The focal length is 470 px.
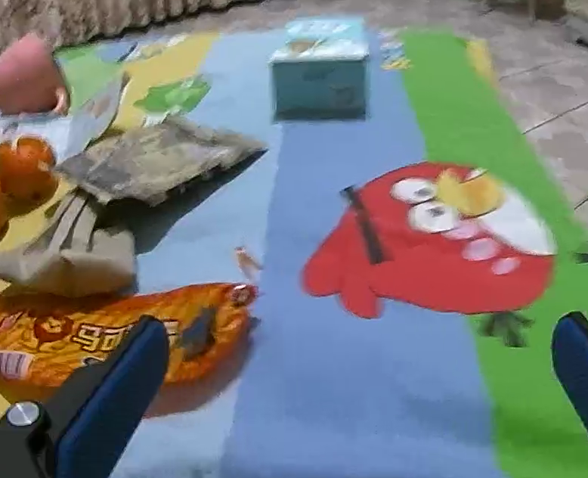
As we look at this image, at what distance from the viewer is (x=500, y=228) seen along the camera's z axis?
0.232 meters

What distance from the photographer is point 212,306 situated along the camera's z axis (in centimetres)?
18.5

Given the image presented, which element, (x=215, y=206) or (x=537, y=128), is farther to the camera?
(x=537, y=128)

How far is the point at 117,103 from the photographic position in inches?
11.83

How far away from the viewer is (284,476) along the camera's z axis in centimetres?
14.0

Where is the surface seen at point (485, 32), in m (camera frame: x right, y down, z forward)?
(0.870, -0.944, 1.858)

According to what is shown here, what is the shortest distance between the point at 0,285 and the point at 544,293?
0.287 meters

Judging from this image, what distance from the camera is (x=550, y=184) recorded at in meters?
0.256

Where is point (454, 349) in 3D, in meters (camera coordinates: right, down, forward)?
(0.064, 0.046, 0.179)

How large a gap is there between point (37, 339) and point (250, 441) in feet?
0.343

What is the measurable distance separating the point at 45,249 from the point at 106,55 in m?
0.368

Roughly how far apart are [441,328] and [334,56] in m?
0.210

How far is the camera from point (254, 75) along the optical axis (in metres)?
0.401

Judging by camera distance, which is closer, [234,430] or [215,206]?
[234,430]

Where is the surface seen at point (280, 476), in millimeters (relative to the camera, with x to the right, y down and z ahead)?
(-7, 79, 141)

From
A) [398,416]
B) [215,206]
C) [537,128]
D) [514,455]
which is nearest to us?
[514,455]

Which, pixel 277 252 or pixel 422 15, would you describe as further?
pixel 422 15

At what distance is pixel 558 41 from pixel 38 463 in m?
2.315

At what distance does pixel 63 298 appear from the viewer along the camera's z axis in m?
0.210

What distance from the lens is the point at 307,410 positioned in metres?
0.166

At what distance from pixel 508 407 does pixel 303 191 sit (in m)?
0.164

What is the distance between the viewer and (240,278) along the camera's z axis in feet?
0.727

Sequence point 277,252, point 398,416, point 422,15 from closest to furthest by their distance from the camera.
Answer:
point 398,416
point 277,252
point 422,15
